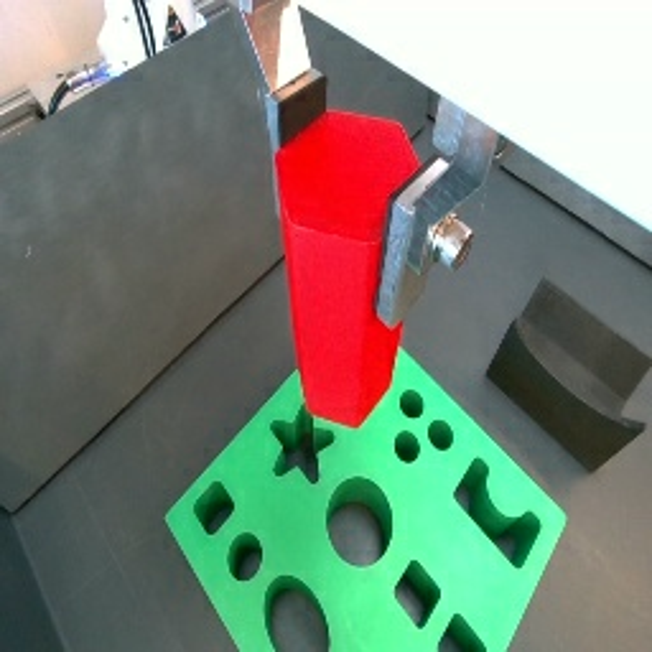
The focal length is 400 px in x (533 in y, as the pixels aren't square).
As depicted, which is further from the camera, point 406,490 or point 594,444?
point 594,444

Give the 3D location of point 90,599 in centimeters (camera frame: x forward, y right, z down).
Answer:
(33.3, -19.2, 17.2)

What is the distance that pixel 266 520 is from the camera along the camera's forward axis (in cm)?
31.3

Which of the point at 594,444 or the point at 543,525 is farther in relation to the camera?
the point at 594,444

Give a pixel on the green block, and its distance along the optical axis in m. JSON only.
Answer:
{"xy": [485, 574], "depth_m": 0.294}

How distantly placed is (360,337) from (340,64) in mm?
426

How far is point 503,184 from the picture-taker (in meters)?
0.562

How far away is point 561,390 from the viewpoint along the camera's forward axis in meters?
0.361

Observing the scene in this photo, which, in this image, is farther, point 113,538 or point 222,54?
point 222,54

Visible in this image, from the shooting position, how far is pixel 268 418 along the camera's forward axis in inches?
13.85

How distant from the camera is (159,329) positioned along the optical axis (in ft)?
1.361

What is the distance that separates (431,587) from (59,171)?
0.376 meters

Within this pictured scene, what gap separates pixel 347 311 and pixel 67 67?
0.907 metres

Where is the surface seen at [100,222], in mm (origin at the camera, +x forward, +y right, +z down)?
(345, -190, -69)

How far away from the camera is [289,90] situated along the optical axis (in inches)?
5.27

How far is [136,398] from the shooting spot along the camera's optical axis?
41.8 cm

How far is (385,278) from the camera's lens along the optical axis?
12.1cm

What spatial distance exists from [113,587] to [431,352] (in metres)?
0.349
